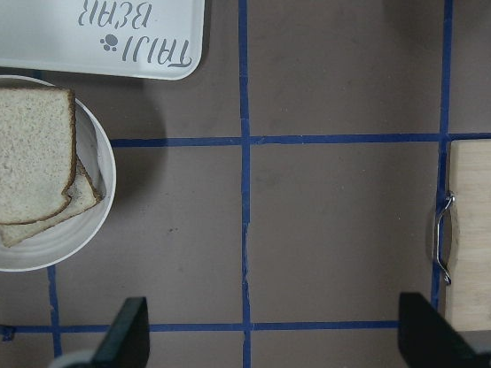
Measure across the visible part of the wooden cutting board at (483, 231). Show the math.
True size: about 23.6 cm
Endpoints: (483, 140), (483, 329)
Apparent size = 329 - 140 = 189 px
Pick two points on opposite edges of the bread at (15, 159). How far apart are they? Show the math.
True size: about 14.0 cm
Endpoints: (15, 87), (15, 223)
Apparent size = 223 - 87 = 136 px
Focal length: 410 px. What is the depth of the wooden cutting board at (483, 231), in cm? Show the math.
Depth = focal length * true size / apparent size = 410 * 23.6 / 189 = 51.2 cm
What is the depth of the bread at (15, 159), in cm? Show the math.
Depth = focal length * true size / apparent size = 410 * 14.0 / 136 = 42.2 cm
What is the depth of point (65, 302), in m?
0.522
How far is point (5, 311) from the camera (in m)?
0.524
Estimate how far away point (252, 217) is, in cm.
50.6
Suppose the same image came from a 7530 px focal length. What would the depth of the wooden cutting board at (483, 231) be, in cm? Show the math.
Depth = focal length * true size / apparent size = 7530 * 23.6 / 189 = 940.3 cm
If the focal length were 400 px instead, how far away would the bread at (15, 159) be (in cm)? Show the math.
Depth = focal length * true size / apparent size = 400 * 14.0 / 136 = 41.2 cm
